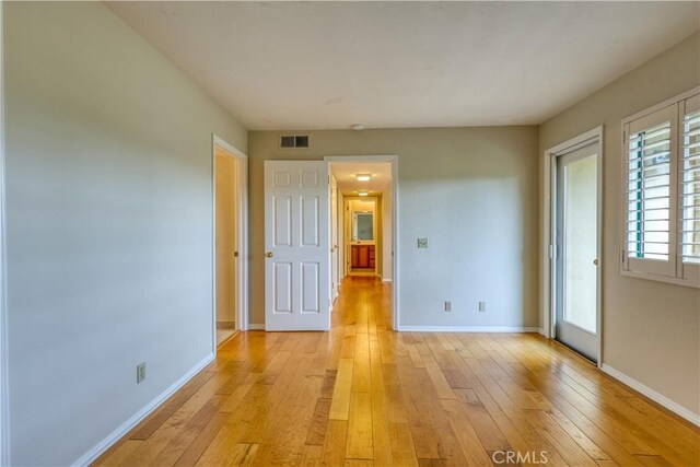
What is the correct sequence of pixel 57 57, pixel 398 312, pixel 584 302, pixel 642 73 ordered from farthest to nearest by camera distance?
pixel 398 312 > pixel 584 302 > pixel 642 73 > pixel 57 57

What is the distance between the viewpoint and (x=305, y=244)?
416 cm

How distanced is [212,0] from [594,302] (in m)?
3.81

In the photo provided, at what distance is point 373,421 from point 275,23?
250 centimetres

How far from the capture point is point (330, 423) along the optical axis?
2135mm

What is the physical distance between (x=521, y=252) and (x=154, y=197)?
151 inches

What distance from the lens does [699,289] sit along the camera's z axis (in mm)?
2113

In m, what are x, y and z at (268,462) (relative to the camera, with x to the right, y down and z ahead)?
(-0.43, 1.20, 1.79)

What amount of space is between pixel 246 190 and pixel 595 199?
3722mm

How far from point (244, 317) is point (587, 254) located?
3.82 meters

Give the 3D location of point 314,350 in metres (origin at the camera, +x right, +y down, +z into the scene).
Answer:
(-0.36, 1.20, 3.49)

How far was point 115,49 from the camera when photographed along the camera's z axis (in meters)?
1.97

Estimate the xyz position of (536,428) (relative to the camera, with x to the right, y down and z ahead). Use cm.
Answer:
(114, 119, 208)

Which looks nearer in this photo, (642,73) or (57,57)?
(57,57)

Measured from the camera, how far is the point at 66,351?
163 cm

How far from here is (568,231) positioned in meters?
3.69

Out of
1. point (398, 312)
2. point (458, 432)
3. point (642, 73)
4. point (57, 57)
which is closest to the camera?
point (57, 57)

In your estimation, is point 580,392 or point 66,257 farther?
point 580,392

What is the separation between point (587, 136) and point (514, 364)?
2196mm

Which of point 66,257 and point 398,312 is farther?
point 398,312

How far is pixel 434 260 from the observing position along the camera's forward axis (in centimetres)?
414

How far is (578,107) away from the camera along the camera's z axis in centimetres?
331

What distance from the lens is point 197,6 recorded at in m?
1.88
